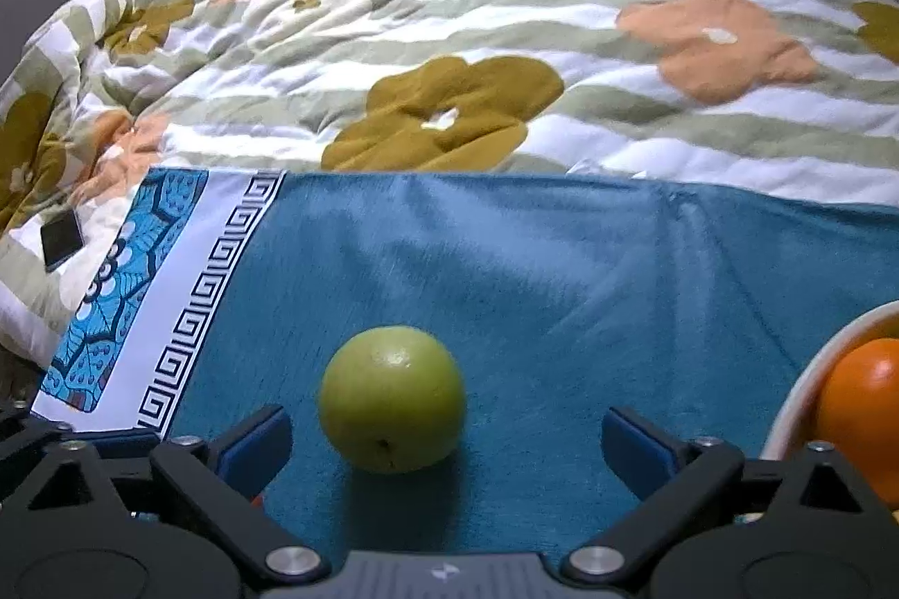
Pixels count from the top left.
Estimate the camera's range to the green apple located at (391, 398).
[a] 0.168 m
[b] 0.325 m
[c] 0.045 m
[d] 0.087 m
[a] 0.168 m

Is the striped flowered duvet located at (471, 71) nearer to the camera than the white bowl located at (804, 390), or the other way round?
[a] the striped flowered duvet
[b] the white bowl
[b] the white bowl

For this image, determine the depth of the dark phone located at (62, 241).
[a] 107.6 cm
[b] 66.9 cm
[b] 66.9 cm

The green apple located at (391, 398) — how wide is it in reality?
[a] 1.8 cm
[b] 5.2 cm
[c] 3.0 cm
[b] 5.2 cm

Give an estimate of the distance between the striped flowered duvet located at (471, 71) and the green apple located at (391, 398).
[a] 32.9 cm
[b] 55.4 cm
[b] 55.4 cm

